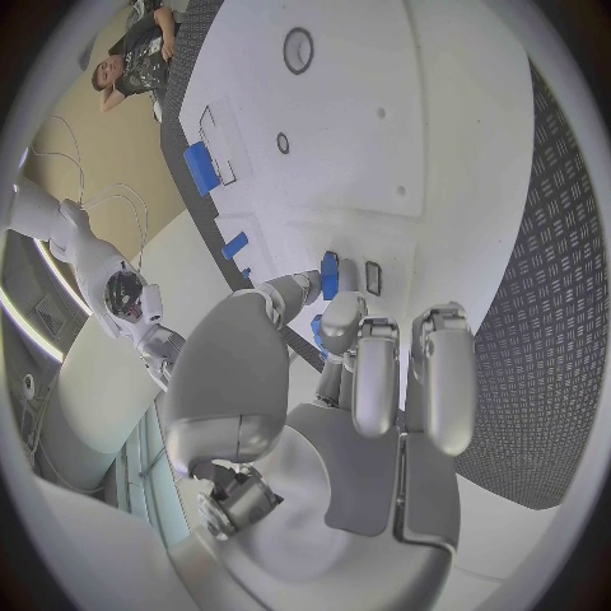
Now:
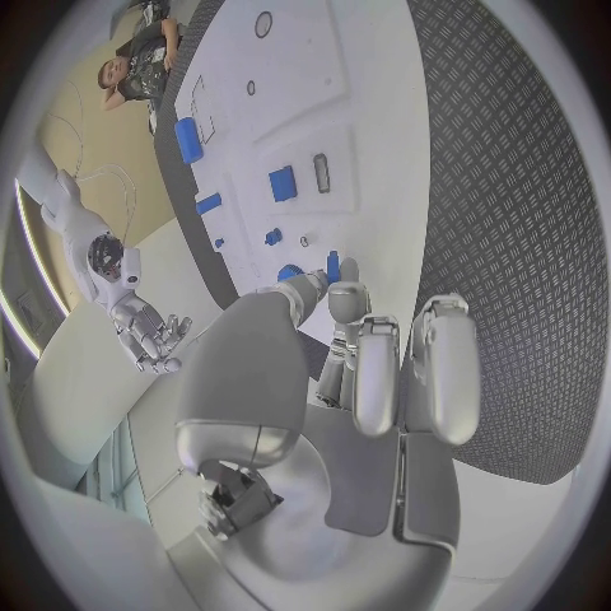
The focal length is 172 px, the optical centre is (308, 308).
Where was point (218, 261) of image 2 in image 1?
[242, 273]
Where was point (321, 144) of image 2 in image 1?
[373, 245]
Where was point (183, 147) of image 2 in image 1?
[197, 177]
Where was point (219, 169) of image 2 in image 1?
[242, 204]
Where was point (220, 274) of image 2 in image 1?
[245, 283]
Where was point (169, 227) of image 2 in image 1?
[184, 216]
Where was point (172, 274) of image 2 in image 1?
[190, 262]
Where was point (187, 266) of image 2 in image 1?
[204, 253]
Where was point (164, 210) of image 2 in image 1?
[177, 201]
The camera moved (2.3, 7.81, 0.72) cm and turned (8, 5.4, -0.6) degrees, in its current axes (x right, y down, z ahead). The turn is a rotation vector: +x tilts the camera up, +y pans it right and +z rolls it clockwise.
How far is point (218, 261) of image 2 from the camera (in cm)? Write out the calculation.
Match in image 1: (242, 273)
Lens distortion: too large to triangulate
Depth ~ 38.5 cm
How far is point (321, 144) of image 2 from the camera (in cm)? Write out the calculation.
Match in image 1: (373, 245)
Lens distortion: too large to triangulate
Depth ~ 10.3 cm
